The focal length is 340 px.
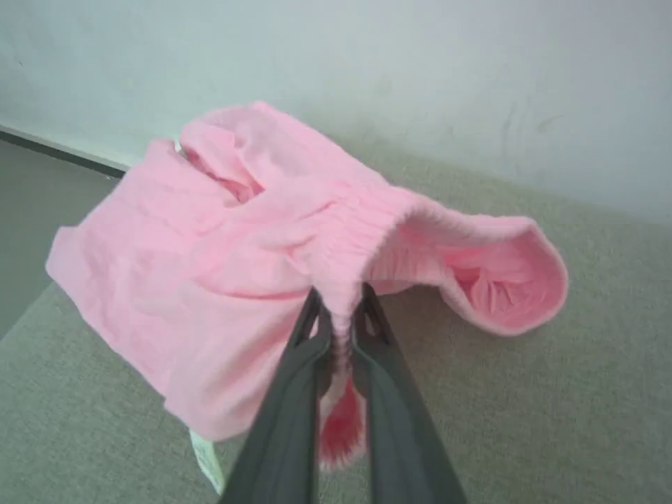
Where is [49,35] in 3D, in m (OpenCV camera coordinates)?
(-0.479, -0.363, 0.589)

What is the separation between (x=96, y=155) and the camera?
0.872 meters

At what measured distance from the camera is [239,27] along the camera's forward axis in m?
0.428

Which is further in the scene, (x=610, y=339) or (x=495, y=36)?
(x=495, y=36)

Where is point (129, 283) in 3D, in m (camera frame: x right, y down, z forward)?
(-0.148, 0.023, 0.253)

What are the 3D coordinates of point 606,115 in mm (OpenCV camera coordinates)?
(264, -134, 319)

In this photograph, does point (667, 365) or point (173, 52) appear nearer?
point (667, 365)

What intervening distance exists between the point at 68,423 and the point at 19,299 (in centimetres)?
71.8

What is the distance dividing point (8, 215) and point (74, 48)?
1.736ft

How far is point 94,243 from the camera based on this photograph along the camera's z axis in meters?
0.284

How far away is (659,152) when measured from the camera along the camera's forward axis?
32.0cm

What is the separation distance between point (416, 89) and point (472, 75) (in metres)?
0.063

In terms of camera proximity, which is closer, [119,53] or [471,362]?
[471,362]

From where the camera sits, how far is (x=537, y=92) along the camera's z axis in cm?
33.4

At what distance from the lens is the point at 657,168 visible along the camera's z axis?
1.085 ft

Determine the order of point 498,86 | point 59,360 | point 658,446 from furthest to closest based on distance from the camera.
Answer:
point 498,86 → point 59,360 → point 658,446

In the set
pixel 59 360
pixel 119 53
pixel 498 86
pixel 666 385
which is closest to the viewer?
pixel 666 385

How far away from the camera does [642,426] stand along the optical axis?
16.8cm

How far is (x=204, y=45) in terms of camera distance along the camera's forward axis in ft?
1.542

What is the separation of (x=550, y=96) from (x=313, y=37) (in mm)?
261

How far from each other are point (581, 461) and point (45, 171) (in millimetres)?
1256

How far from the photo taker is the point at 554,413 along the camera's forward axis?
175 mm

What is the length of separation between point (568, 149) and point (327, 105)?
0.957ft
